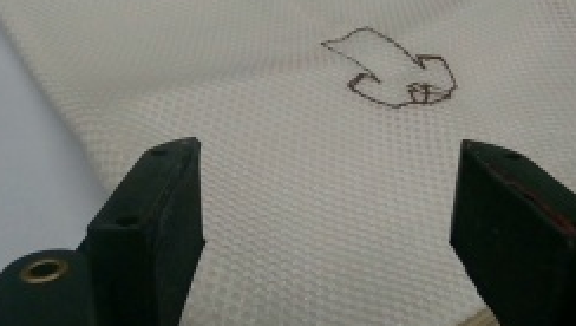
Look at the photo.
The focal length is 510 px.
Question: Work out how far the point at (433, 43) is from the camera's viewpoint. A rough figure will do. Reply in plain English.
Answer: Looks like 0.27 m.

Question: The point at (289, 313) vs the point at (164, 213), which is nearer the lens? Reply in plain English.
Answer: the point at (164, 213)

Question: Which would the camera see as farther away: the point at (553, 317) or the point at (310, 185)? Reply in plain English.
Answer: Looks like the point at (310, 185).

Question: Depth of the point at (324, 69) from the viewer? A rough figure will do. Reply in plain English.
Answer: About 0.25 m.

Question: Looking at this photo, what's the depth of the point at (225, 227)? A rough figure will do. Reply in plain English.
Answer: Around 0.19 m.

Question: Give the 3D distance separating the point at (289, 313) and the point at (310, 185). A rough figure will do. Reply in plain English.
Answer: Looks like 0.05 m.

